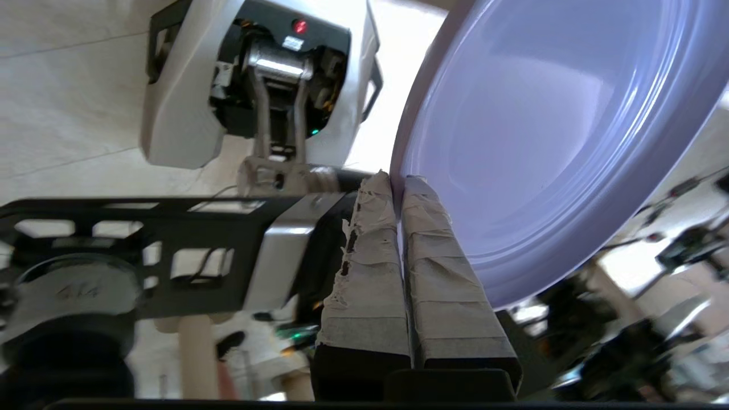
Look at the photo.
- range to the spot at pixel (x=496, y=36) (meters): 0.139
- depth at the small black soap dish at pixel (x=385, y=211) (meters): not in this picture
- nearer to lens (the plate at pixel (x=541, y=131) / the spot at pixel (x=232, y=169)): plate at pixel (x=541, y=131)
